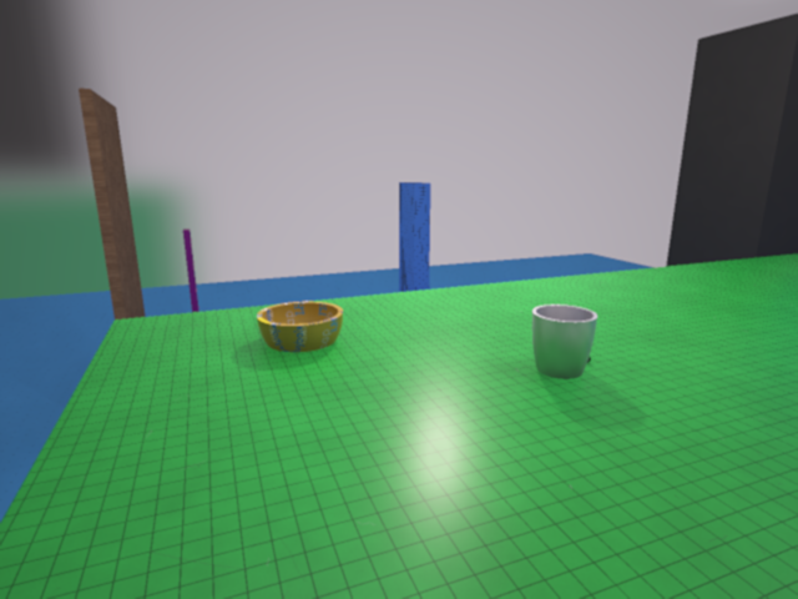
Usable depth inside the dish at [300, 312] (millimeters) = 23
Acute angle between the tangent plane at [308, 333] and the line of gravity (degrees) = 8
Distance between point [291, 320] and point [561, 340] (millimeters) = 294
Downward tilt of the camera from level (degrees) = 15
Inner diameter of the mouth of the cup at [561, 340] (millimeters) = 49
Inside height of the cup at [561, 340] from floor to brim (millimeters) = 50
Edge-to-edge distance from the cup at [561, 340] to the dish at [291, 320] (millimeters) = 191
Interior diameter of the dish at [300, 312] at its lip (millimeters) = 80
